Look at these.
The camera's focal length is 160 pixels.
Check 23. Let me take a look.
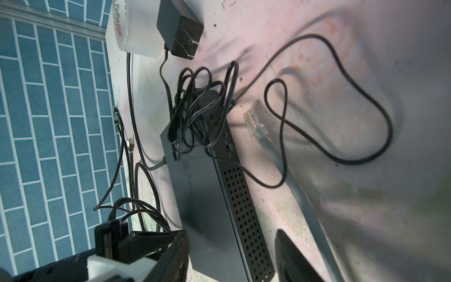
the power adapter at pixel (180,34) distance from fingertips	17 cm
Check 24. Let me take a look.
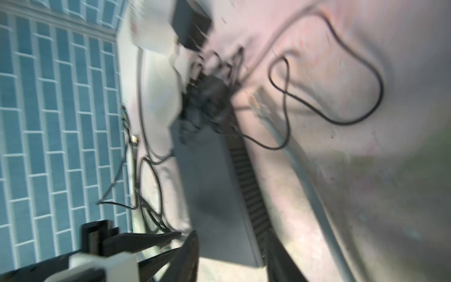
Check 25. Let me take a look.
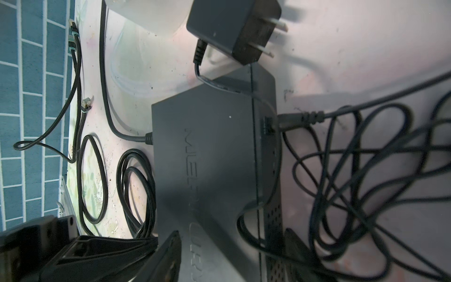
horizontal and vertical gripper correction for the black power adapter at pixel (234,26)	right: 0 cm; up: 10 cm
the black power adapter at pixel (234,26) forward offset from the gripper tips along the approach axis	4 cm
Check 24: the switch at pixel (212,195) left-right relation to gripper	left
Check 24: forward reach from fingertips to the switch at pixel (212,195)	5 cm
